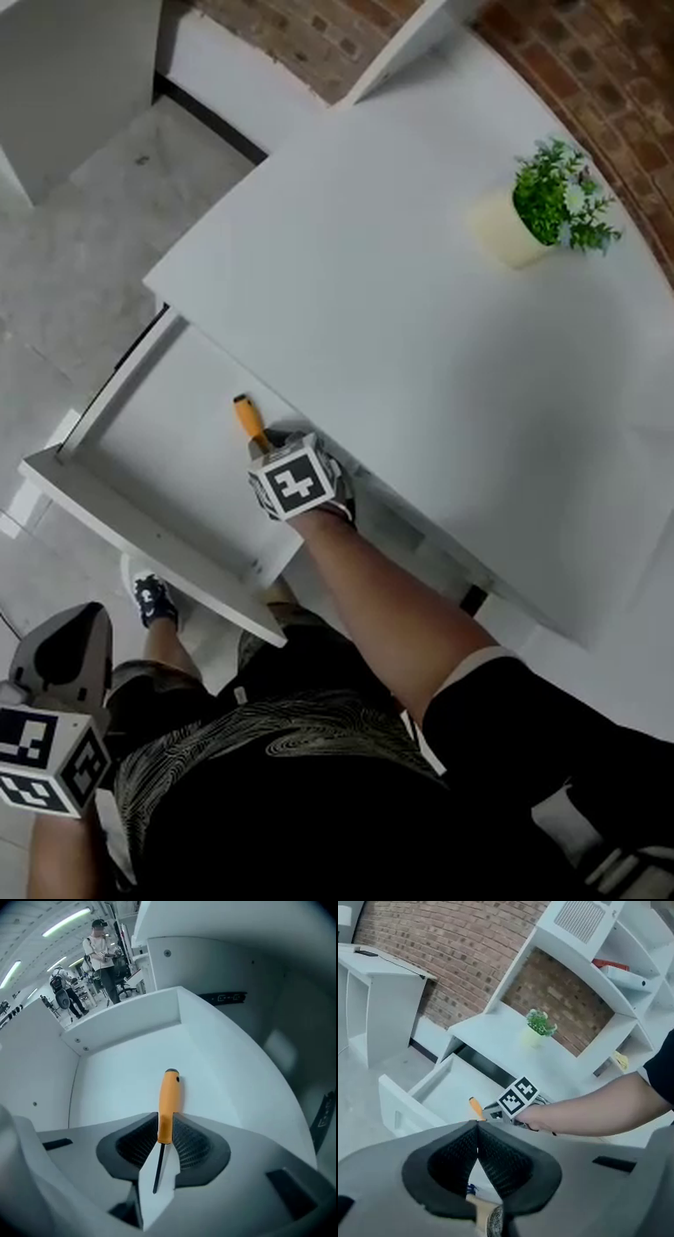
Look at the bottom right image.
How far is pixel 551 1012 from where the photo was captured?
0.90 m

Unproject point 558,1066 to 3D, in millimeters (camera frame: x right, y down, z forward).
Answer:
(305, -10, 766)

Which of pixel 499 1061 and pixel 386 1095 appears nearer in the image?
pixel 386 1095

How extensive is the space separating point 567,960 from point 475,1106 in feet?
2.90

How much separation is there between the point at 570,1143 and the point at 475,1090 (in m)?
0.48

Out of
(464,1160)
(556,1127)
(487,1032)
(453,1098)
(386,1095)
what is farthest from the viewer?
(487,1032)

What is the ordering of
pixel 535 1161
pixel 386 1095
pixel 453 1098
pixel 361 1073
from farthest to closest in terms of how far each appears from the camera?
pixel 361 1073, pixel 453 1098, pixel 386 1095, pixel 535 1161

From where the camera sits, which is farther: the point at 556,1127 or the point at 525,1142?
the point at 556,1127

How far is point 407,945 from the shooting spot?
64.5 cm

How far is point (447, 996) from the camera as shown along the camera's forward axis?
0.90 metres

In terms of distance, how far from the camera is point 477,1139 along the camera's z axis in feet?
0.33

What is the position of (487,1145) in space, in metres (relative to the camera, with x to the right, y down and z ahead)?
(-0.011, 0.055, 0.089)

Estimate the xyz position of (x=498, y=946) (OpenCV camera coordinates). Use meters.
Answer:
(-0.006, -0.837, 0.689)

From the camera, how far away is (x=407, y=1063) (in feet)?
3.17

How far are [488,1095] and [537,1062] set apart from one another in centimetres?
25.4

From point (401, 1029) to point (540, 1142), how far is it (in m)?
1.18

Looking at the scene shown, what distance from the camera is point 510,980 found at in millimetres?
693

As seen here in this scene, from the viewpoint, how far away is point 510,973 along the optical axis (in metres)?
0.57

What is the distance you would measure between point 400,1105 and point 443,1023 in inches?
40.80

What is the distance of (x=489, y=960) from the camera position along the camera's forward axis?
74.6 centimetres

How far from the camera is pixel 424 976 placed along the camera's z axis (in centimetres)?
62.7

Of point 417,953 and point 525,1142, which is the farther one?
point 417,953

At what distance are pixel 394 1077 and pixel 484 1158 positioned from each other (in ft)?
3.66
